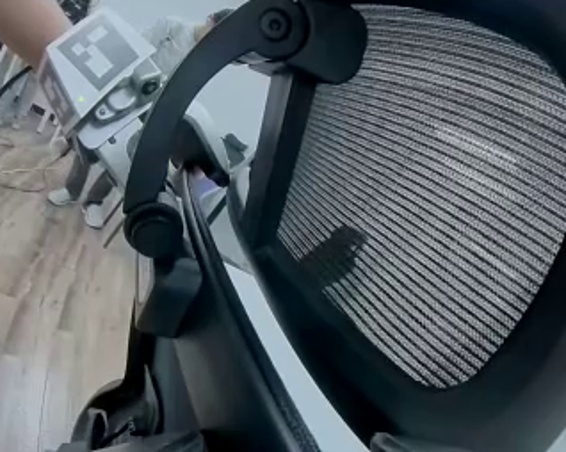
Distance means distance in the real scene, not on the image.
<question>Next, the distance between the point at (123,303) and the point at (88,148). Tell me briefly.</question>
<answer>About 1.273 metres apart.</answer>
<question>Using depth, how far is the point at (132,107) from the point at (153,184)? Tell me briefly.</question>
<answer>Best guess: 0.144 metres.</answer>
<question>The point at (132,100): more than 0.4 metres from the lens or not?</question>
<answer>no</answer>
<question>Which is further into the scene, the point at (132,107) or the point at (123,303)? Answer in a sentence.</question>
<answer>The point at (123,303) is farther.</answer>
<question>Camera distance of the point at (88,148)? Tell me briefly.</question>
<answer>0.224 metres, roughly.</answer>
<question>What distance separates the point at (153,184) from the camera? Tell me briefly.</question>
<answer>0.141 metres.</answer>
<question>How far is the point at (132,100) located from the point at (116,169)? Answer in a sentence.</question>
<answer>They're about 0.064 metres apart.</answer>
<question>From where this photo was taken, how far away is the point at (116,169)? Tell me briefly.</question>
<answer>0.237 metres from the camera.</answer>
